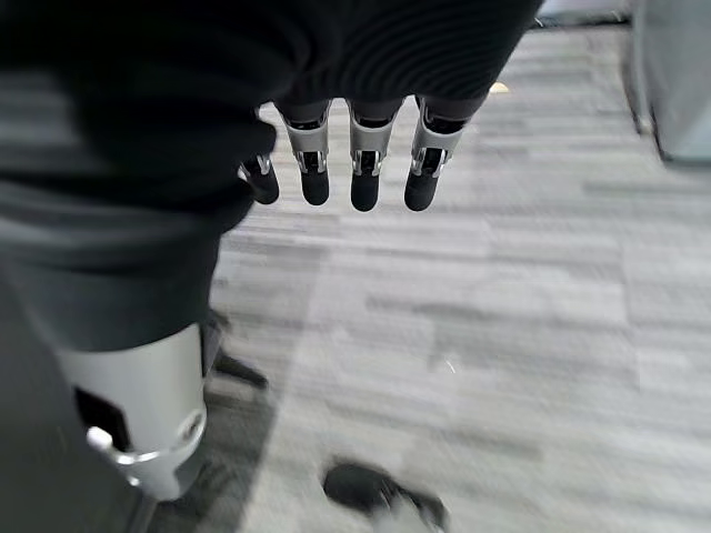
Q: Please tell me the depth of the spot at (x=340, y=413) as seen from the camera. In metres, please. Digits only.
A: 0.577
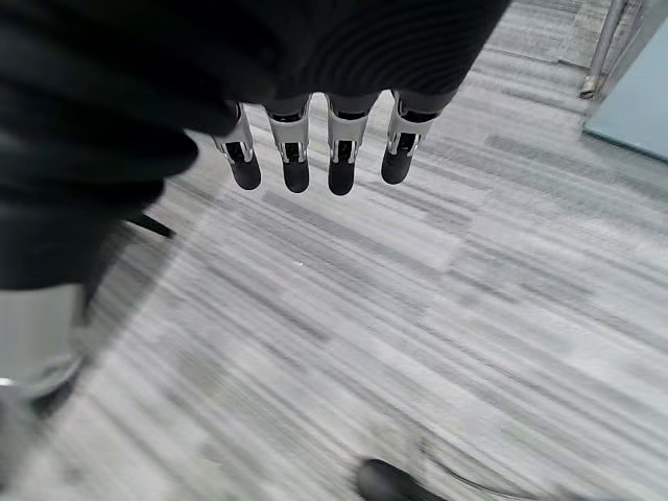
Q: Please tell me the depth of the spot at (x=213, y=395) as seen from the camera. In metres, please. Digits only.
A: 0.629
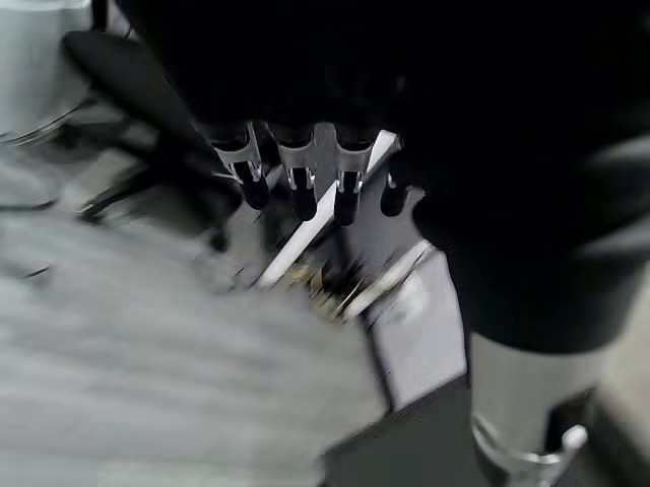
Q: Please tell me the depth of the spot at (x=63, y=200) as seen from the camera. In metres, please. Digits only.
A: 0.764
